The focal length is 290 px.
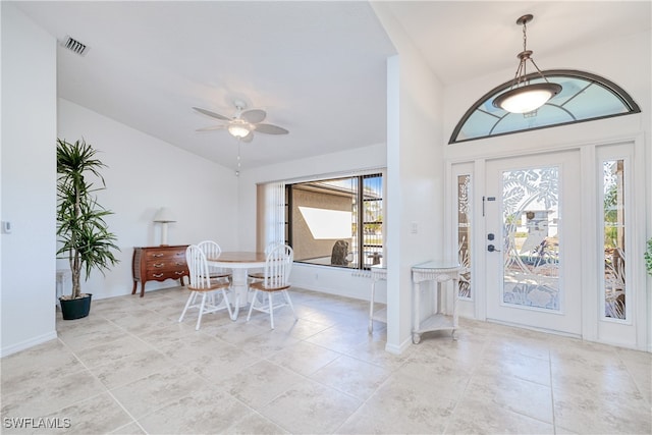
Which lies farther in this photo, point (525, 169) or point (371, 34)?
point (525, 169)

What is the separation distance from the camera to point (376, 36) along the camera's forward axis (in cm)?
246

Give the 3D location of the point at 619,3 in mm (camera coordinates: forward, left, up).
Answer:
(2385, -2406, 1751)

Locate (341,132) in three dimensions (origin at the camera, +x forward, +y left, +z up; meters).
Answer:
(4.20, -0.23, 1.22)

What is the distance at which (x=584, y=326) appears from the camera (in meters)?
2.89

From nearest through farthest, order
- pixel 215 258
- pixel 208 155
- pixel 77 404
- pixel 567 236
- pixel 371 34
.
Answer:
pixel 77 404, pixel 371 34, pixel 567 236, pixel 215 258, pixel 208 155

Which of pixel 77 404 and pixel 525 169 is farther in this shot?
pixel 525 169

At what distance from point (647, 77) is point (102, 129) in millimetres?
6715

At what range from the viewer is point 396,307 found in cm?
264

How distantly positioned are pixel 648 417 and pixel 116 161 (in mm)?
6480

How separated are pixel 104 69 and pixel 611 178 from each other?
559 centimetres

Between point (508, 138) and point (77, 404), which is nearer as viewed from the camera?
point (77, 404)

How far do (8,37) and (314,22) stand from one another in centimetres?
274

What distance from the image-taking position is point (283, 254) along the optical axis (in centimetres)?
363

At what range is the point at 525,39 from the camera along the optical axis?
2709 millimetres

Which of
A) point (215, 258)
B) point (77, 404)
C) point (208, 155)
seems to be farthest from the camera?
point (208, 155)

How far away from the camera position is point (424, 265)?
117 inches

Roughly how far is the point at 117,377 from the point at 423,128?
11.6 feet

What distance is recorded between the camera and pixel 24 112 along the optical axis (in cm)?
269

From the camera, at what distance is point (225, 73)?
321cm

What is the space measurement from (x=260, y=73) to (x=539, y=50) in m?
2.88

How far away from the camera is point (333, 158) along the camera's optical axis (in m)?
4.90

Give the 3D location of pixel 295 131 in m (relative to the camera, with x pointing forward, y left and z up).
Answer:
(4.36, 0.45, 1.28)
